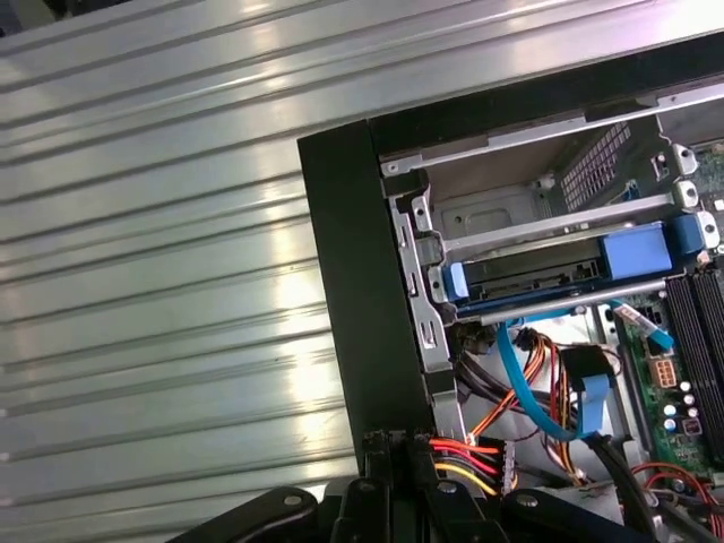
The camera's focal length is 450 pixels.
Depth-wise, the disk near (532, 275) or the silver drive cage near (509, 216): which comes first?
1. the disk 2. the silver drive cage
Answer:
1
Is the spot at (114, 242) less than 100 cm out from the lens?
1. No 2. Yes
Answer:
2
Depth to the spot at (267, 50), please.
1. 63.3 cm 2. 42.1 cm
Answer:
2
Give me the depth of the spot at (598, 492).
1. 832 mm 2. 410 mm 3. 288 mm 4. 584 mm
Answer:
3
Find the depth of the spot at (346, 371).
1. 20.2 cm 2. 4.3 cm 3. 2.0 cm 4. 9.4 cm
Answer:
1
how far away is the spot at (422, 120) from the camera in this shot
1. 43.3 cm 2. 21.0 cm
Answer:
2
